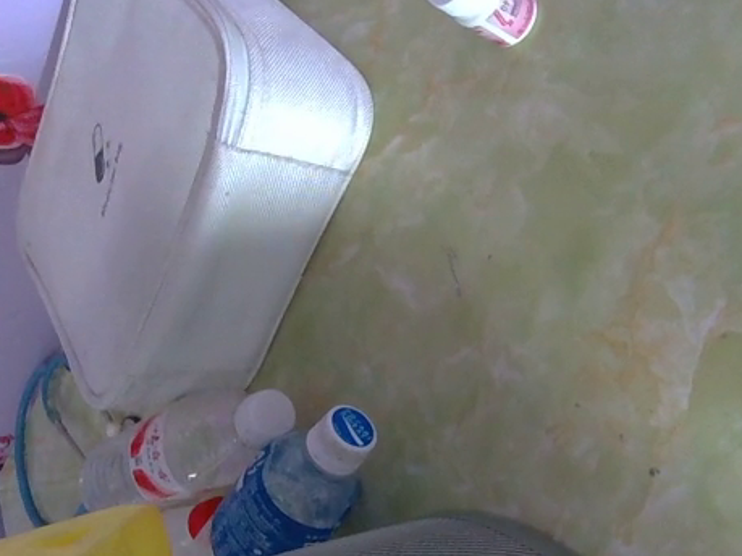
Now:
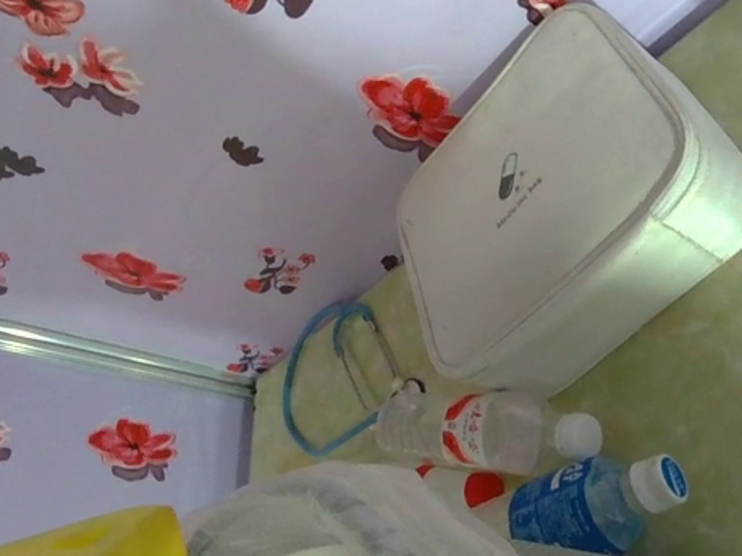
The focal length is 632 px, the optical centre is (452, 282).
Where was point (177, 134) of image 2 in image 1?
out of view
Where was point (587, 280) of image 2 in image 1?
[193, 243]
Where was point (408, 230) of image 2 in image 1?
[32, 254]
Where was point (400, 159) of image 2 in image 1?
[11, 174]
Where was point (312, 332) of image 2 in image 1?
[30, 404]
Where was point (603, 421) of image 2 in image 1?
[296, 390]
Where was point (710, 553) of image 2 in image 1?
[423, 492]
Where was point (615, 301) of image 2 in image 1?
[247, 256]
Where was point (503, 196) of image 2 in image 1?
[99, 178]
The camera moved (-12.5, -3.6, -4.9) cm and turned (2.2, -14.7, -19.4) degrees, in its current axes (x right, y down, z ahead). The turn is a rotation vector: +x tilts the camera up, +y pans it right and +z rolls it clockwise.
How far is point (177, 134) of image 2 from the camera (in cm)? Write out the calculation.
Same point in image 1: out of view, so can't triangulate
Depth by eye ≈ 59.8 cm
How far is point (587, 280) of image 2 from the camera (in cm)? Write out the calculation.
Same point in image 1: (193, 243)
Lens distortion: small
Corrected for the turn = (193, 243) rotated by (-2.2, 14.7, 19.4) degrees = (387, 217)
Shift in x = 387 − 587 = -200 px
Pixels from centre = 387 − 452 = -65 px
Depth = (focal length × move right − pixels from centre × move ahead) ÷ shift = (632 × (-12.5) − (-65) × (-4.9)) ÷ (-200) = (-7900 − 318.5) ÷ (-200) = -8218.5 ÷ (-200) = 41.1 cm
